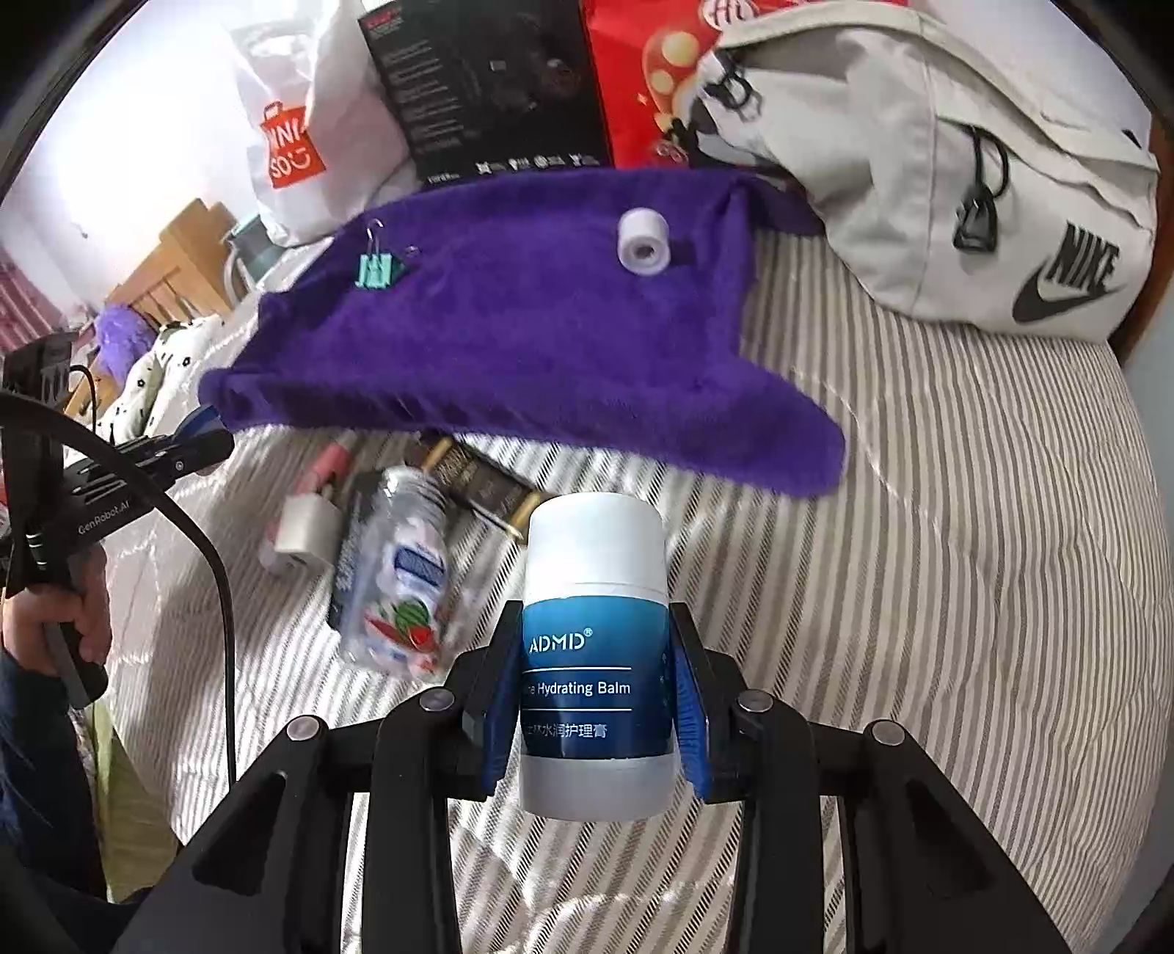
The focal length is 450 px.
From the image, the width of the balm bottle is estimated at 32 millimetres.
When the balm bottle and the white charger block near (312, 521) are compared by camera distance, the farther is the white charger block.
